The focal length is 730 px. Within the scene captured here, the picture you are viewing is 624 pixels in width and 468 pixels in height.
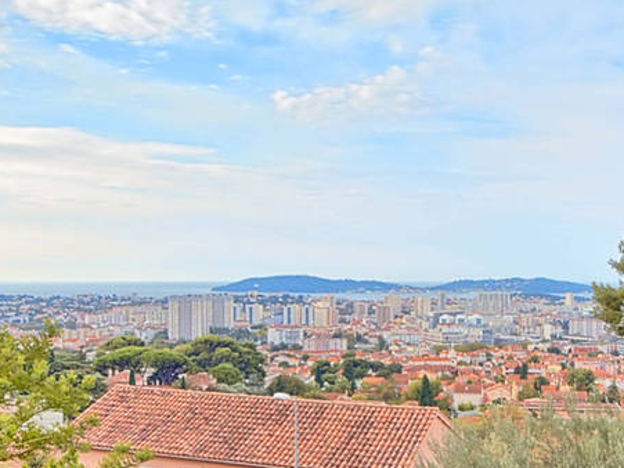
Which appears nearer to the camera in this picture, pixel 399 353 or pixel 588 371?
pixel 588 371

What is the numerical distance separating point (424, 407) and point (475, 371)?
24.2 m

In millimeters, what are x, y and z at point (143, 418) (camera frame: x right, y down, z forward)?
(-4881, 5528, 21961)

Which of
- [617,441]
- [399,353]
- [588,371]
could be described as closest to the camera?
[617,441]

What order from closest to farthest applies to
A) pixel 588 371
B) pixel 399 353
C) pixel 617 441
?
1. pixel 617 441
2. pixel 588 371
3. pixel 399 353

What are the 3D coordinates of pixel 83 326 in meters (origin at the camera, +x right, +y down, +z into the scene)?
(-18.29, 7.68, 61.40)

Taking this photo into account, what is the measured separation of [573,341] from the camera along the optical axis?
2685 inches

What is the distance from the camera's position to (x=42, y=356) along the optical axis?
6454 millimetres

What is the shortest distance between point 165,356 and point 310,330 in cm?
3980

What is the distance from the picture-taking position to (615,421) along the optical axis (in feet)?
25.3

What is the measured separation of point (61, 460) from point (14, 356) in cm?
106

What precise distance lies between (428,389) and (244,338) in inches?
1073

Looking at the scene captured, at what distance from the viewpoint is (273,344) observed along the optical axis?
67580mm

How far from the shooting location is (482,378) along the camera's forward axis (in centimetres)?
3877

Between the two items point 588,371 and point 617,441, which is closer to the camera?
point 617,441

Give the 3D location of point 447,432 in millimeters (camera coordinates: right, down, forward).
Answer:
(1629, 2350, 8340)

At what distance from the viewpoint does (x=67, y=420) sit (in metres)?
6.25

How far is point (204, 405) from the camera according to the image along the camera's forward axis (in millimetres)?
22028

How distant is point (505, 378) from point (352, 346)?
25.1 m

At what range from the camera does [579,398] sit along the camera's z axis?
28.6 ft

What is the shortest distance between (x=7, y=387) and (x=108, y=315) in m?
73.7

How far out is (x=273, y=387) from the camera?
37.2m
